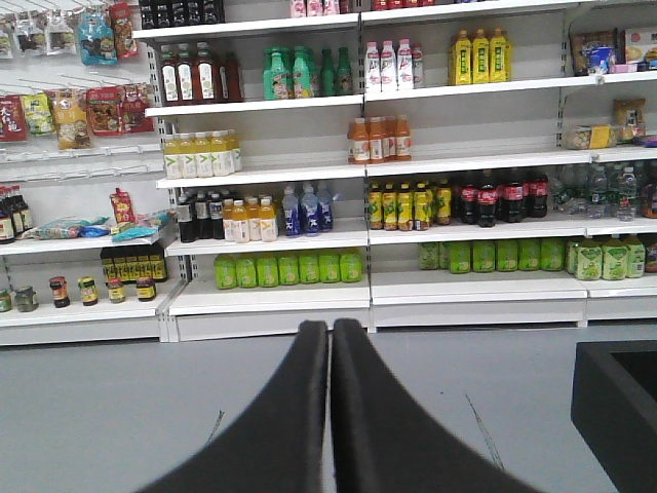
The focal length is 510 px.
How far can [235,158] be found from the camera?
7.231ft

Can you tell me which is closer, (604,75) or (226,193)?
(604,75)

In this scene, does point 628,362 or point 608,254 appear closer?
point 628,362

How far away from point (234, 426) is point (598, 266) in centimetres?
236.6

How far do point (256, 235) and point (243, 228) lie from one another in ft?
0.20

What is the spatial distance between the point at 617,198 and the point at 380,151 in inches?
39.58

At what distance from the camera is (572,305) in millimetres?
2113

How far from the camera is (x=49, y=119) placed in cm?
234.5

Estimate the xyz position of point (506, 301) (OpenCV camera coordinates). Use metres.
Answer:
(0.751, 0.295, 2.113)

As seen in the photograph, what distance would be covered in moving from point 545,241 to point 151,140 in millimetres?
1848

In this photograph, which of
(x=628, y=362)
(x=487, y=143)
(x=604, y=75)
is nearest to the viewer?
(x=628, y=362)

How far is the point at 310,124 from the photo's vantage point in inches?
91.25

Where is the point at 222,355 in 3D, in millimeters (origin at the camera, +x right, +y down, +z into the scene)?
(-425, 517, 2098)

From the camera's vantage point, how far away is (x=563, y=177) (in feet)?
7.51

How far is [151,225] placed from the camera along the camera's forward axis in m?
2.27

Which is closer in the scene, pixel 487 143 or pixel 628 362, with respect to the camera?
pixel 628 362

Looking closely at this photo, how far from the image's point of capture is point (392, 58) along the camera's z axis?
2.03 meters

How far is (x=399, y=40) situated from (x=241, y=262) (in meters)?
1.19

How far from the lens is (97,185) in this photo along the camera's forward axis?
2470 mm

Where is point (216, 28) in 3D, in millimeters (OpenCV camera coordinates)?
(-420, -779, 1968)

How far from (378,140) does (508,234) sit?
2.196 feet

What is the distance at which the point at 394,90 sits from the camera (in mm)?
2038

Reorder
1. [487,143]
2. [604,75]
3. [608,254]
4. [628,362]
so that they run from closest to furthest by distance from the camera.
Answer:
[628,362], [604,75], [608,254], [487,143]
